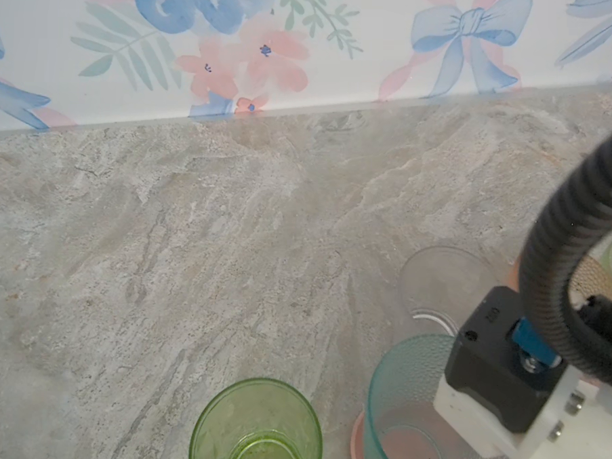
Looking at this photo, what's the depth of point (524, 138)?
52.1 centimetres.

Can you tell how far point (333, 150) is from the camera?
50.7 centimetres.

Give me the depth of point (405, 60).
55.2 centimetres.

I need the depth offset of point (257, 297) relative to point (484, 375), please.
25.8 centimetres.

